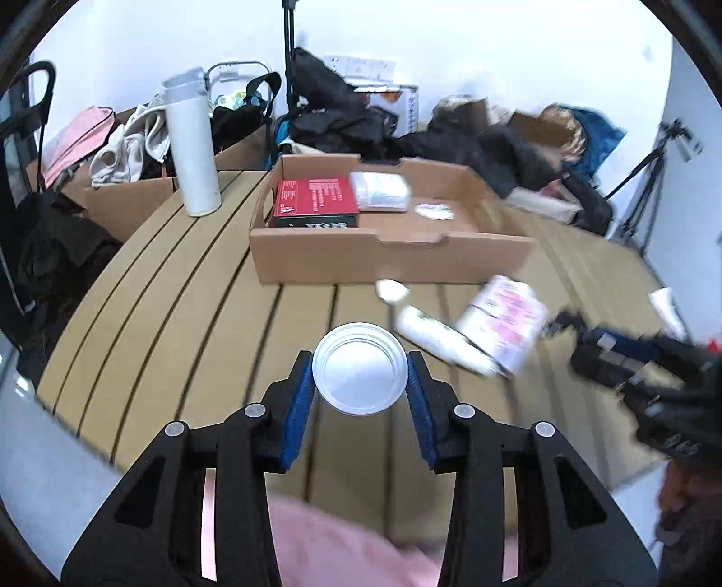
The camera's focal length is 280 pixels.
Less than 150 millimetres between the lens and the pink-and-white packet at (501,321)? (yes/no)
no

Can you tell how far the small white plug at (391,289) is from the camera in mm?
287

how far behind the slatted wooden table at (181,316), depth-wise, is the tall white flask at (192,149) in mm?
50

